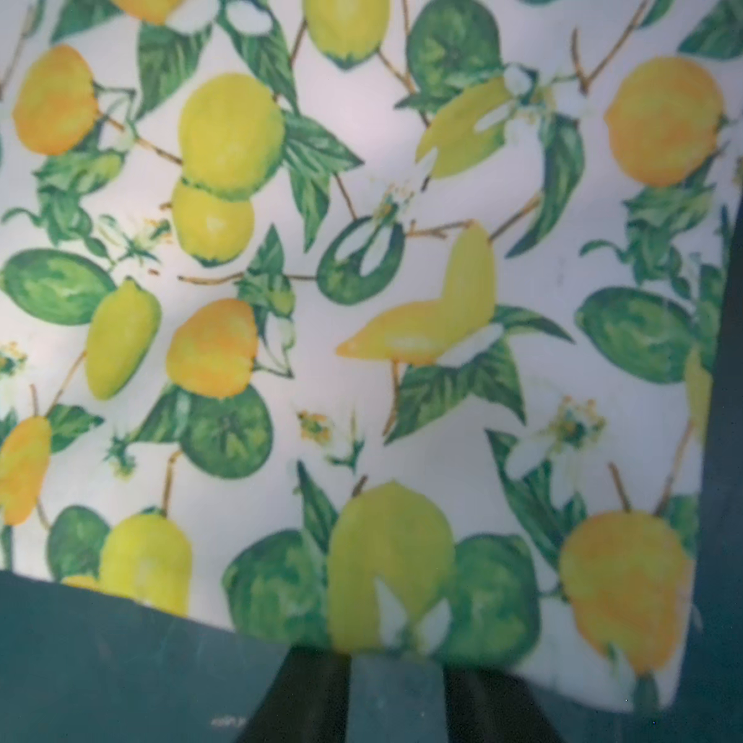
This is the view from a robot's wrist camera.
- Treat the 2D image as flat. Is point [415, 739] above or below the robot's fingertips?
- below
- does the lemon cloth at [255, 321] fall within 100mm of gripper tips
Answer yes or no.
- yes
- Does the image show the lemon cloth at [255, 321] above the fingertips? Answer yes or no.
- yes
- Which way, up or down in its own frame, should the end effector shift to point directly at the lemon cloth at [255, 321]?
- up
